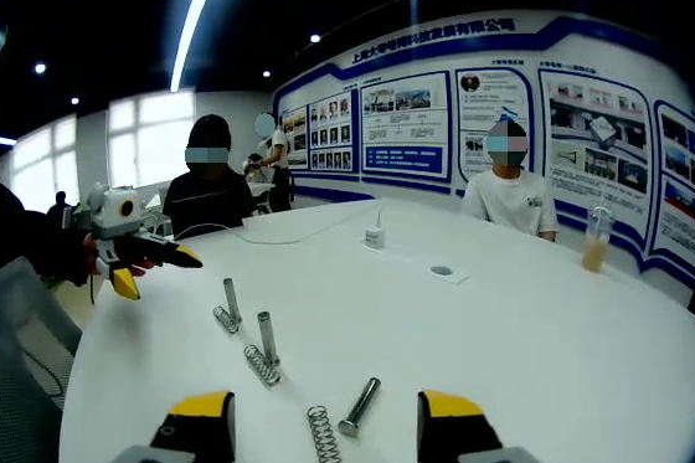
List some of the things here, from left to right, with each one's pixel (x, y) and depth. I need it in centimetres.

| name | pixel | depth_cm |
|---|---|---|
| metal pin | [228, 287] | 29.3 |
| metal spring | [232, 325] | 30.1 |
| metal pin | [264, 322] | 22.5 |
| metal spring | [267, 371] | 23.2 |
| metal pin | [349, 426] | 16.7 |
| white power adapter | [375, 238] | 53.9 |

